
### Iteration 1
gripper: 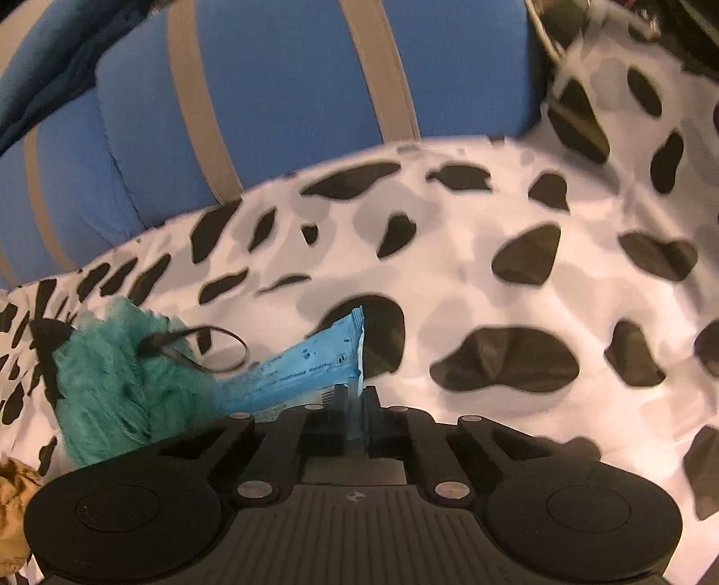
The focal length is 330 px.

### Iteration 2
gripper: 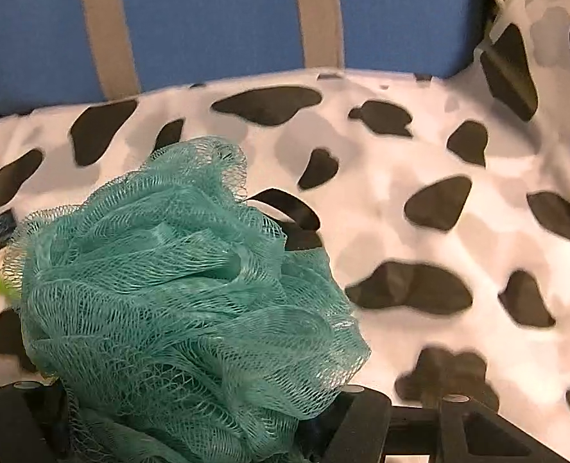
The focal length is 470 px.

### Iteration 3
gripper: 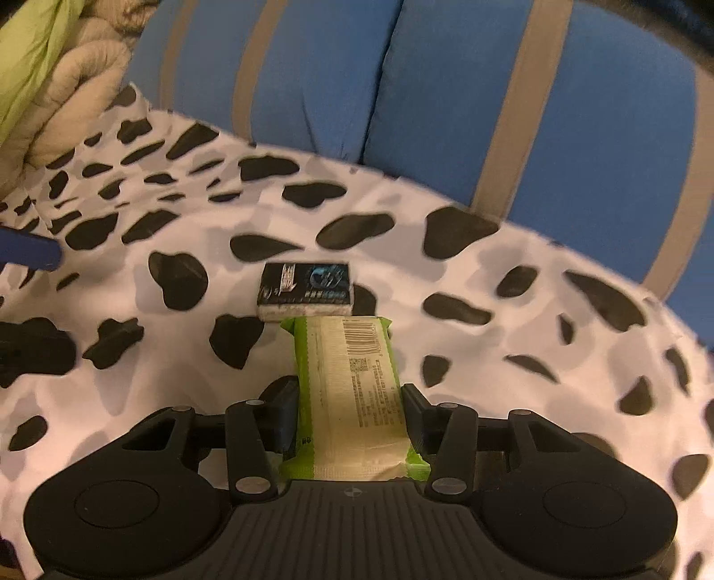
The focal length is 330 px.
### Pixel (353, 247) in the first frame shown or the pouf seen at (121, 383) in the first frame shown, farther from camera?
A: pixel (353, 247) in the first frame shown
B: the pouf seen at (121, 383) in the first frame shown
A

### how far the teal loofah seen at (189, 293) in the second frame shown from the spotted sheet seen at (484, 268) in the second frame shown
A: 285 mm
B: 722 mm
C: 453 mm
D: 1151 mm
A


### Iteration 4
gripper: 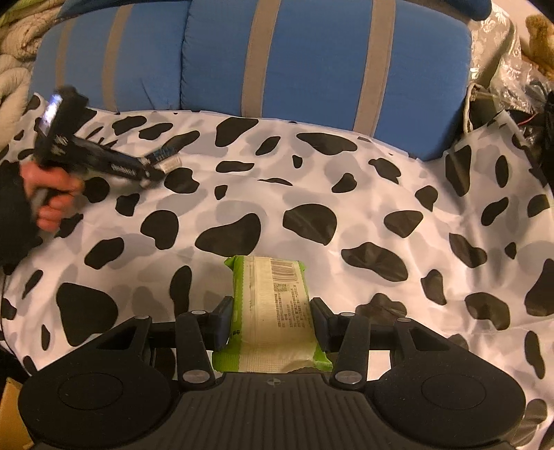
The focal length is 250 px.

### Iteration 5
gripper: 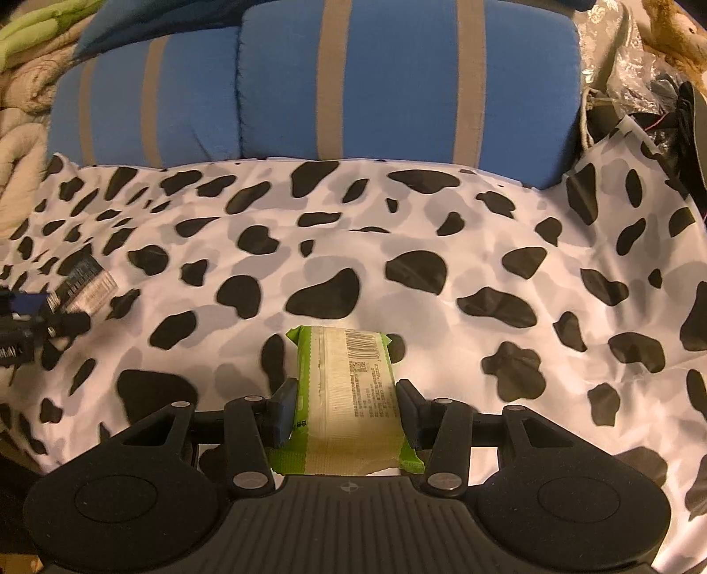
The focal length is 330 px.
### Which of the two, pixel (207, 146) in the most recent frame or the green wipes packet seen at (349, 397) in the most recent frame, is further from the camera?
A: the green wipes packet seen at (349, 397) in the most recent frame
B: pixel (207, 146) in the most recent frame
B

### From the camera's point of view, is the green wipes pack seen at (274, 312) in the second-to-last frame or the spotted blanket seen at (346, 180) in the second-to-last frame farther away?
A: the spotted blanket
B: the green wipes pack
A

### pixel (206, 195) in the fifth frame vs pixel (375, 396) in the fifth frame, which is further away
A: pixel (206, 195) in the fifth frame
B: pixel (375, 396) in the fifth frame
A

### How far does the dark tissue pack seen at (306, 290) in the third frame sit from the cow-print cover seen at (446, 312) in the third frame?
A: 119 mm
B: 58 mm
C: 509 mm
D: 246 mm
A

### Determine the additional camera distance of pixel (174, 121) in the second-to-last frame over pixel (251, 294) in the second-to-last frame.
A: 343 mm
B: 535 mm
A

